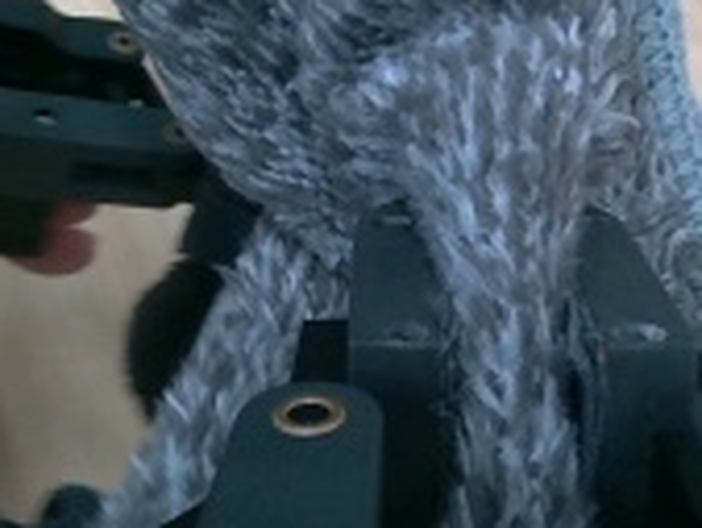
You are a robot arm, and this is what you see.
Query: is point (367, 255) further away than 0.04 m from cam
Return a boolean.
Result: true
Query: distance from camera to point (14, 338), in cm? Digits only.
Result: 26.5
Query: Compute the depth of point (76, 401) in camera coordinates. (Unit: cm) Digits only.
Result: 25.2
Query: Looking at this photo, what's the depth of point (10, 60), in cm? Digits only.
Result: 18.4
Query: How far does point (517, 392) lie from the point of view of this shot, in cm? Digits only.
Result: 8.1
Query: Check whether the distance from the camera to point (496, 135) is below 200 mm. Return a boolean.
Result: true
